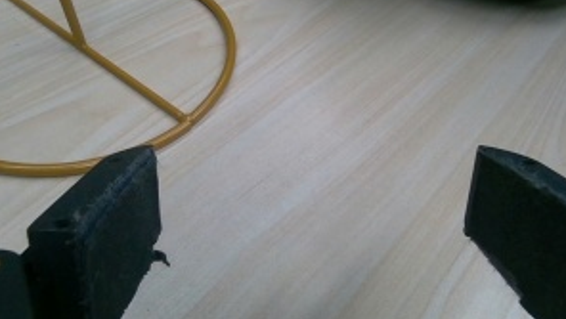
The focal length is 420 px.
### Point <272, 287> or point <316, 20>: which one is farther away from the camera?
point <316, 20>

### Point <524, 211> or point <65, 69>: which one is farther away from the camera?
point <65, 69>

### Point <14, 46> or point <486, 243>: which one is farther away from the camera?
point <14, 46>

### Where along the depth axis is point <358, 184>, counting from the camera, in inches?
7 in

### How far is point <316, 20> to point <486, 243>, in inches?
8 in

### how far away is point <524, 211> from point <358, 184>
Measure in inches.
4 in

